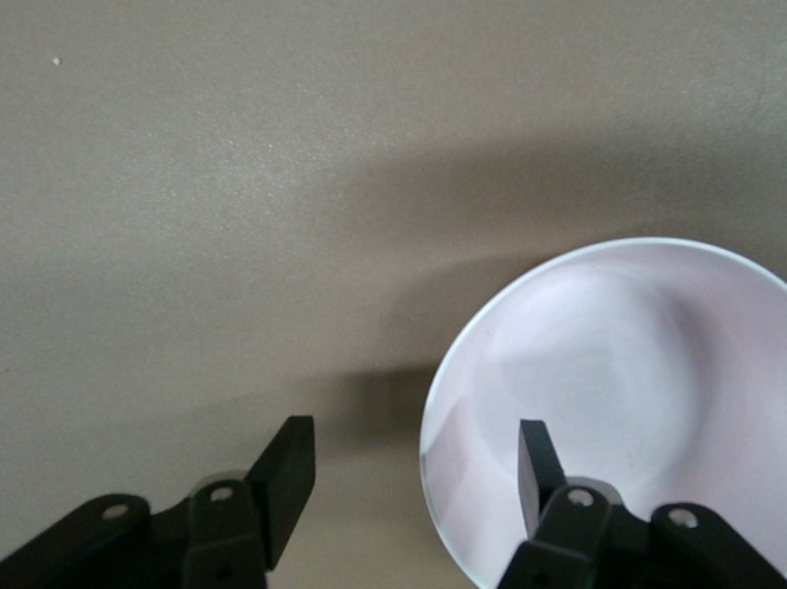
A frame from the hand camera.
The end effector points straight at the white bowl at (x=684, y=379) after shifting four inches to the right and one inch up.
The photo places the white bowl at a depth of seven inches.
